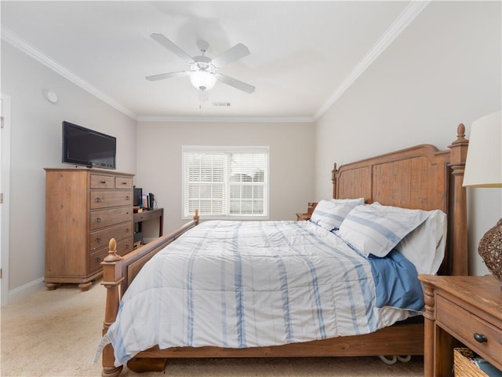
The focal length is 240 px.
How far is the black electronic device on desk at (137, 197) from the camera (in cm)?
423.8
